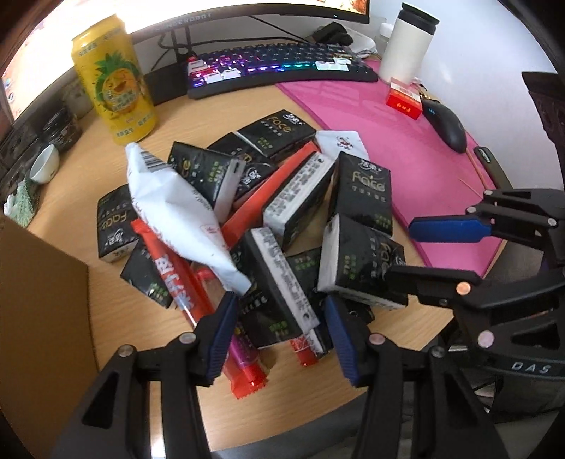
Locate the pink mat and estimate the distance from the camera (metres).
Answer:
(381, 117), 0.230 metres

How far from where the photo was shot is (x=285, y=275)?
0.365ft

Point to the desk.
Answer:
(81, 166)

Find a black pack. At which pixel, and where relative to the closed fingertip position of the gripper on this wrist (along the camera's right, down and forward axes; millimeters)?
[279, 293], offset (0, -7, -25)

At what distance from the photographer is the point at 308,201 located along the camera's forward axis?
125 mm

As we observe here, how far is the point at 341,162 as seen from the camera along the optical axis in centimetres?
14.7

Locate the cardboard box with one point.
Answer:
(39,318)

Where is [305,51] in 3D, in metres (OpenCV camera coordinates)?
(0.039, -0.289, 0.246)

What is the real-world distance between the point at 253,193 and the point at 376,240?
9.0 centimetres

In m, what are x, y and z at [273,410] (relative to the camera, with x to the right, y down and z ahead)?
(-0.005, 0.117, 0.113)

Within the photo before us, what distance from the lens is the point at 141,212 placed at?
11.0 cm

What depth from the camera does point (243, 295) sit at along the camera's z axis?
0.383 ft

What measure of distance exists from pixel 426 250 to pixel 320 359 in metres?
0.13

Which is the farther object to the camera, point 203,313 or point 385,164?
point 385,164

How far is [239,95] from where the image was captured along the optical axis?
0.747 feet

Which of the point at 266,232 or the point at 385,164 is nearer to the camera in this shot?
the point at 266,232

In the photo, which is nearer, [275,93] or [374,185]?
[374,185]

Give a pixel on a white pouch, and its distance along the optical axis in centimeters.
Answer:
[177, 208], 11.0 centimeters

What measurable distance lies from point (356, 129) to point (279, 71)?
0.432 ft

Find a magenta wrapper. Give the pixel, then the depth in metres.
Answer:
[240,350], 0.115 metres

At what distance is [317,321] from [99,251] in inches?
6.48

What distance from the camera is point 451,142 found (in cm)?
22.0

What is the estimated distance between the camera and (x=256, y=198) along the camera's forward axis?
153 mm
